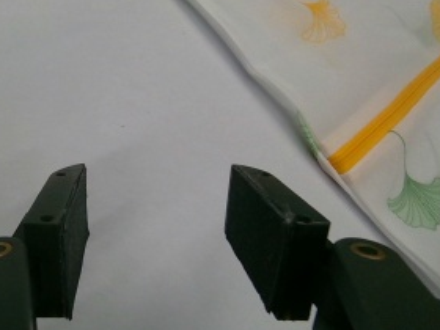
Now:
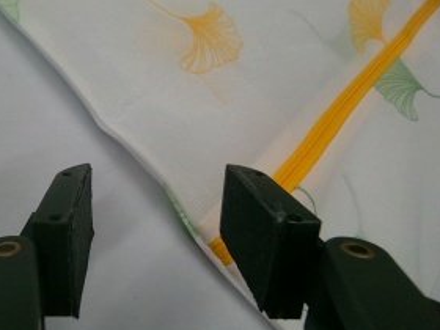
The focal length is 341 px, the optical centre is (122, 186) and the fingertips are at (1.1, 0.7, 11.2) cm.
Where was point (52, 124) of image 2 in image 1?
[213, 67]
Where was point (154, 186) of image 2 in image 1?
[284, 115]
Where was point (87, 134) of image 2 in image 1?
[236, 76]
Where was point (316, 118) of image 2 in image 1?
[403, 86]
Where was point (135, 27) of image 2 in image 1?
[270, 6]
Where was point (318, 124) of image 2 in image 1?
[405, 90]
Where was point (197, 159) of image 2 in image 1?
[315, 103]
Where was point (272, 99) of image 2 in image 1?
[370, 68]
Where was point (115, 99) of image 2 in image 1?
[259, 53]
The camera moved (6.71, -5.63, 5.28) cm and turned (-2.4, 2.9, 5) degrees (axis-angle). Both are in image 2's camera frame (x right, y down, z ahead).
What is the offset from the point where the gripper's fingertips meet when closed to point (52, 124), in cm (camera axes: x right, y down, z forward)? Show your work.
Match in image 1: (213, 67)
Lens distortion: small
Without the rotation = (213, 67) rotated by (2.4, -2.9, -5) degrees = (185, 45)
Shift in x = 185 - 52 = 133 px
Pixels from centre = 185 - 122 = 63 px
Depth = (focal length × move right - pixels from centre × move ahead) / shift = (341 × 6.71 - 63 × 5.28) / 133 = (2288.11 - 332.64) / 133 = 1955.47 / 133 = 14.7 cm
Right of the camera = (x - centre x) × depth / focal length = (52 - 122) × 14.7 / 341 = -3.0 cm
Down from the camera = (y - centre y) × depth / focal length = (124 - 186) × 14.7 / 341 = -2.7 cm
Offset = (right, down, depth) - fingertips = (-3.0, -2.7, 14.7) - (1.1, 0.7, 11.2) = (-4.1, -3.4, 3.5) cm
Would the fingertips close on that exact spot? no
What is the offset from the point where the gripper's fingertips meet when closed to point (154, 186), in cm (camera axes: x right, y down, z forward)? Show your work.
Match in image 1: (284, 115)
Lens distortion: small
Without the rotation = (284, 115) rotated by (2.4, -2.9, -5) degrees = (258, 89)
Shift in x = 258 - 154 = 104 px
Pixels from centre = 258 - 122 = 136 px
Depth = (focal length × move right - pixels from centre × move ahead) / shift = (341 × 6.71 - 136 × 5.28) / 104 = (2288.11 - 718.08) / 104 = 1570.03 / 104 = 15.1 cm
Right of the camera = (x - centre x) × depth / focal length = (154 - 122) × 15.1 / 341 = 1.4 cm
Down from the camera = (y - centre y) × depth / focal length = (186 - 186) × 15.1 / 341 = 0.0 cm
Offset = (right, down, depth) - fingertips = (1.4, 0.0, 15.1) - (1.1, 0.7, 11.2) = (0.3, -0.7, 3.9) cm
Would the fingertips close on that exact spot? no
